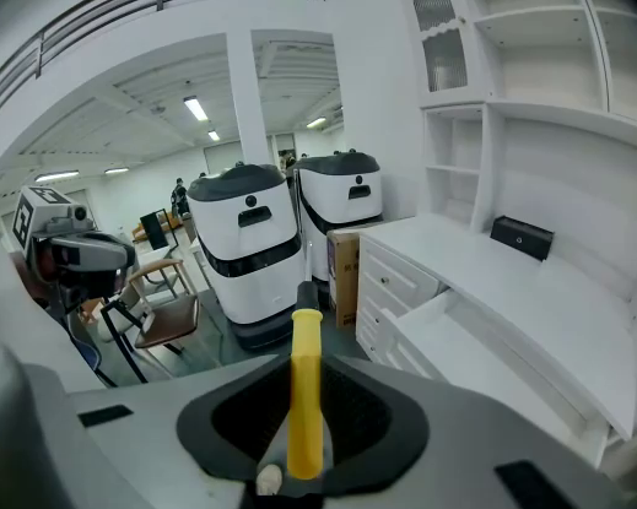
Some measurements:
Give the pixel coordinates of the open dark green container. The camera can't see the open dark green container from here.
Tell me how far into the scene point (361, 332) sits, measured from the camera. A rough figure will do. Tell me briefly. Around 38 inches.
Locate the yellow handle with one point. (303, 389)
